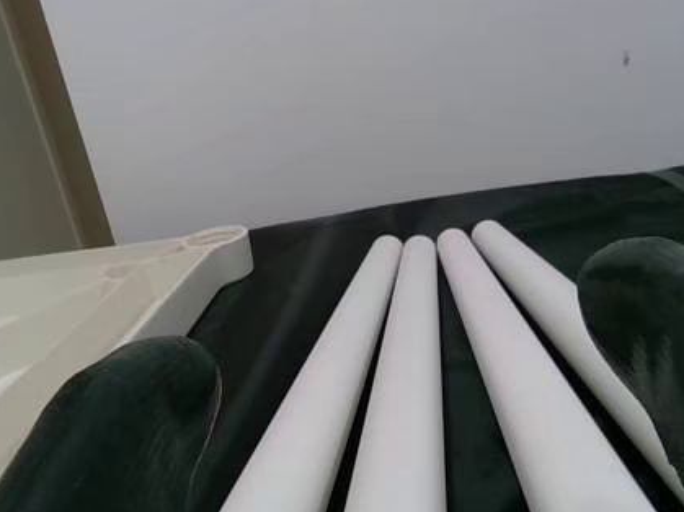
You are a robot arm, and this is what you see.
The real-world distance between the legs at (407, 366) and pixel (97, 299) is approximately 250 millimeters.
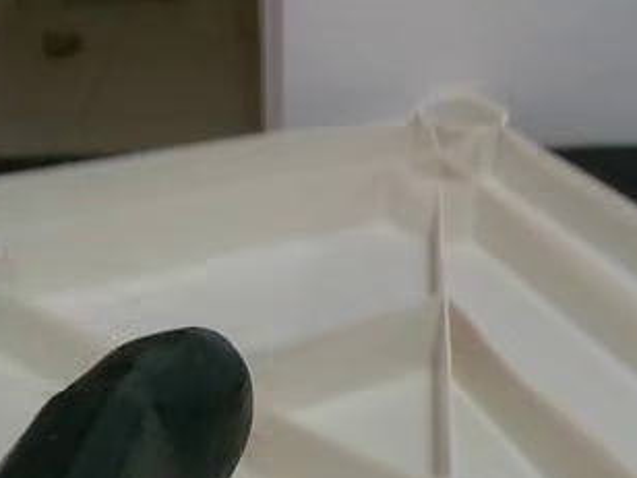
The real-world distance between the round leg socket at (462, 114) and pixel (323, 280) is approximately 172 millimeters.
